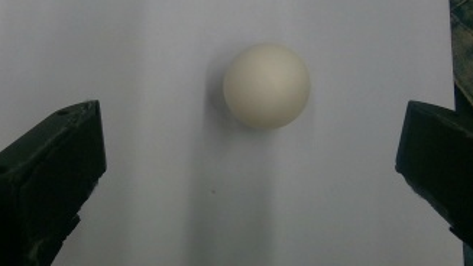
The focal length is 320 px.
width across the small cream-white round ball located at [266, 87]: 3.9 centimetres
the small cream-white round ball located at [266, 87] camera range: 13.1 centimetres
